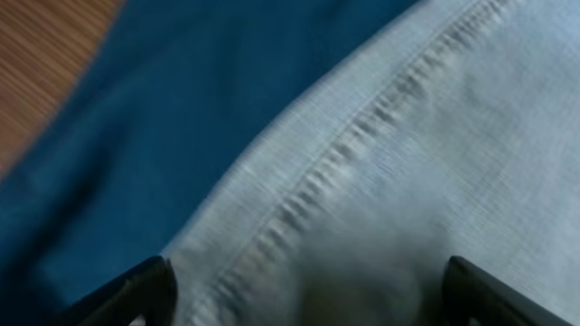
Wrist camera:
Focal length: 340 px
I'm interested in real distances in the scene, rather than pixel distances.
straight-line distance point (520, 265) to point (338, 250) - 5.6 centimeters
point (326, 125) depth - 10.9 centimeters
dist point (485, 55) to point (532, 292) - 7.6 centimeters
point (300, 292) distance from point (326, 125) - 5.2 centimeters
viewer distance to point (520, 265) - 10.1 centimeters
point (300, 292) depth - 10.2 centimeters
point (444, 276) depth - 9.6 centimeters
